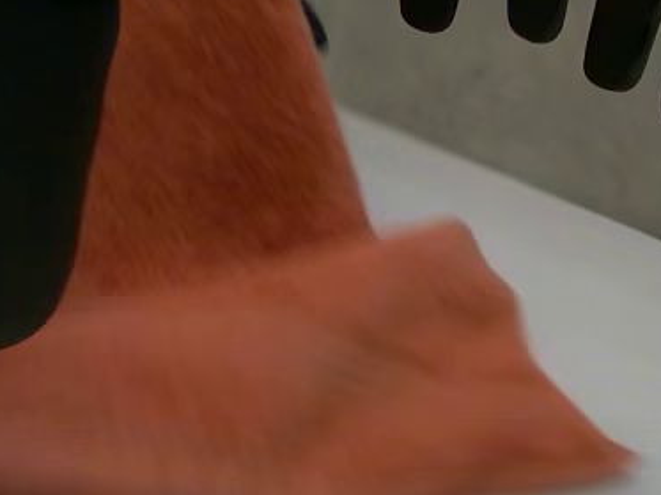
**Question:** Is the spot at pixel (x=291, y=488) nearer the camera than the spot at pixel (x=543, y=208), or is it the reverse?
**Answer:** The spot at pixel (x=291, y=488)

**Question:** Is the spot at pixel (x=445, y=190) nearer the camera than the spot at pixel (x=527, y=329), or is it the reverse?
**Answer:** The spot at pixel (x=527, y=329)

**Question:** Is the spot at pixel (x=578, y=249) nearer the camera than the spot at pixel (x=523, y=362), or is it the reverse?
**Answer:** The spot at pixel (x=523, y=362)

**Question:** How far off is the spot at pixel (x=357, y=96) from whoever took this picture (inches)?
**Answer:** 35 inches

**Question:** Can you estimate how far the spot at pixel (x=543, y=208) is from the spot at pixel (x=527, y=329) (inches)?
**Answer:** 11 inches

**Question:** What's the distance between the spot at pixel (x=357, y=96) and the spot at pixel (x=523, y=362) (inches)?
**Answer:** 23 inches

